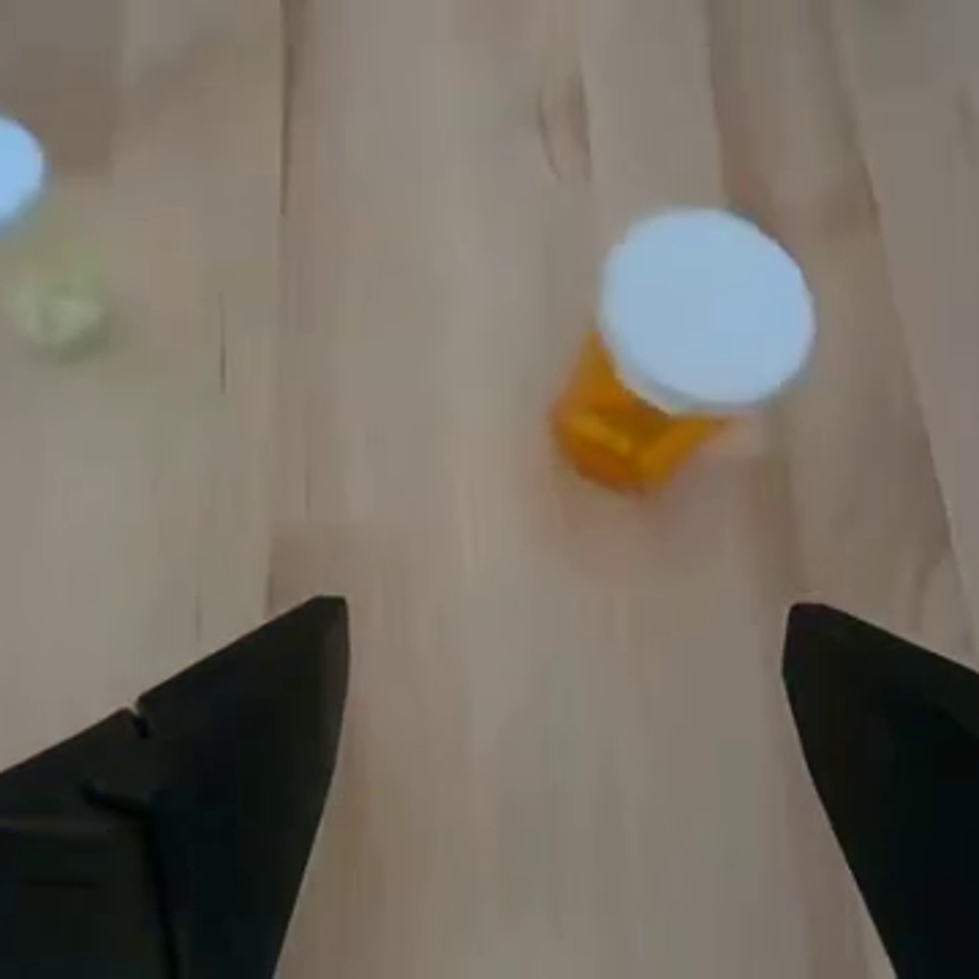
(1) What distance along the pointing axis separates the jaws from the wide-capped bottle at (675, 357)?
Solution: 75mm
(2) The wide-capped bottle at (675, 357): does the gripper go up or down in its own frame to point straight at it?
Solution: up
